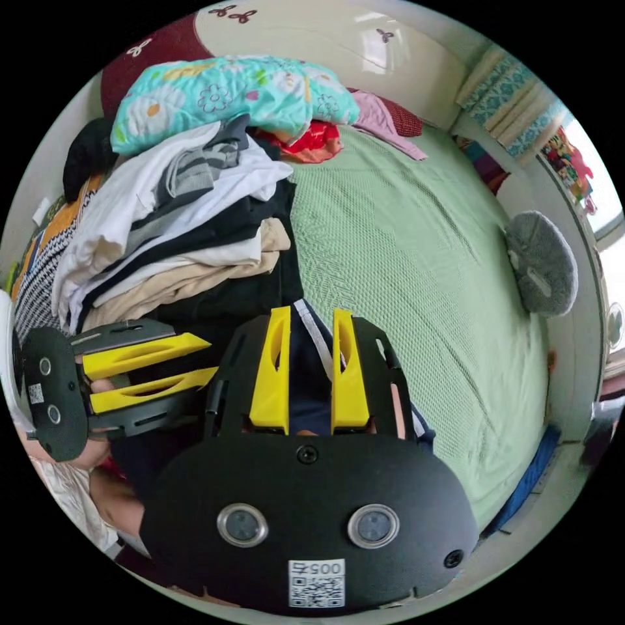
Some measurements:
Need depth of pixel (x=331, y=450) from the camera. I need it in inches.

2 inches.

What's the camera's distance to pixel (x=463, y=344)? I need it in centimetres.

31 centimetres.

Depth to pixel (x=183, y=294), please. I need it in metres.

0.18 metres.

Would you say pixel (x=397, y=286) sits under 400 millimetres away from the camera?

Yes.

